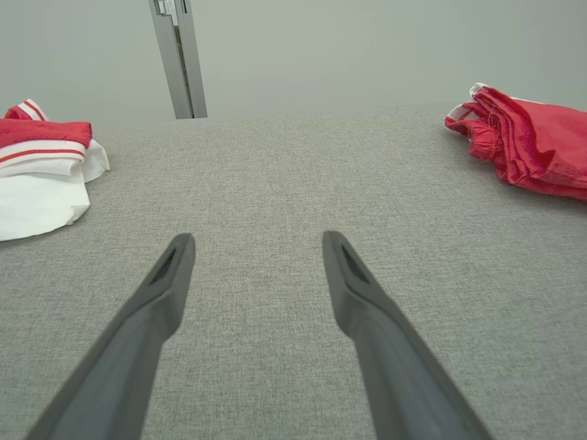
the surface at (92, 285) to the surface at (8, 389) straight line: 69mm
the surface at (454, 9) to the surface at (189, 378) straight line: 780mm
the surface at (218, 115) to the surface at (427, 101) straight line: 475mm
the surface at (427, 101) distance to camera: 756mm
